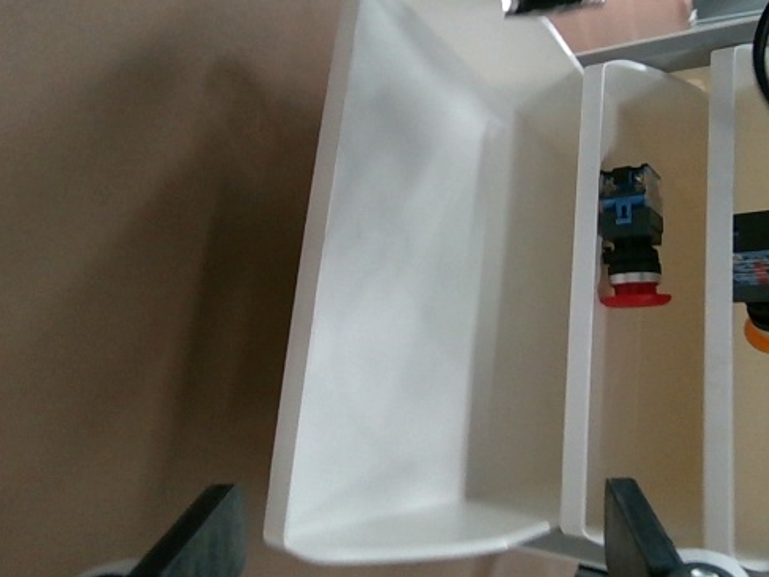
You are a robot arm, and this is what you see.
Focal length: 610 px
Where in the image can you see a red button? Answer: (x=630, y=264)
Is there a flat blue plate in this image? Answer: no
